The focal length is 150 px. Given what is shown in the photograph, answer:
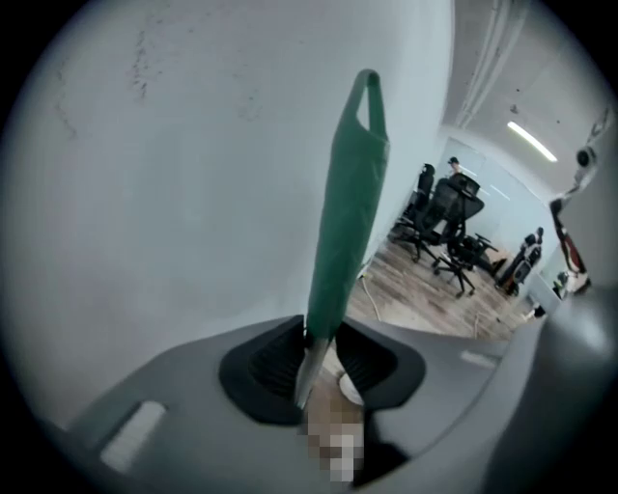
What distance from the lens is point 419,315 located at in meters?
0.841

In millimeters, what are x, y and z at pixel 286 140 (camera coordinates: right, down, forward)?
(-23, -83, 99)

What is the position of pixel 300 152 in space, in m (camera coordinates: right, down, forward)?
(-0.013, -0.082, 0.116)

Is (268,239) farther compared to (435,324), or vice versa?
(435,324)

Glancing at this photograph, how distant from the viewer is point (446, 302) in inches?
40.89

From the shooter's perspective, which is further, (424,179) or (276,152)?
(424,179)

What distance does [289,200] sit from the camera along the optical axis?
5.42 inches

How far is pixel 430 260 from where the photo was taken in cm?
159.4

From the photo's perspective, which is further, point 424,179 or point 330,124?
point 424,179

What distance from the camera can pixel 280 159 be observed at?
106 mm

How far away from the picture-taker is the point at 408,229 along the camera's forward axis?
6.358 feet

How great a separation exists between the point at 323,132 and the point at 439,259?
2185 mm

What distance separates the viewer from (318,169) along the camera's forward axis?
14.6 centimetres

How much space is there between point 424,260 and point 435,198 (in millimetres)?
778

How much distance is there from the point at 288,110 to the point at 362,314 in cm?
91.0

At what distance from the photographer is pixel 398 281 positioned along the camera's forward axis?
3.596 feet

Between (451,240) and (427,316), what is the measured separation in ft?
3.122

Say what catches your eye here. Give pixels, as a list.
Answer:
- white wall [174,174]
- broom [347,212]
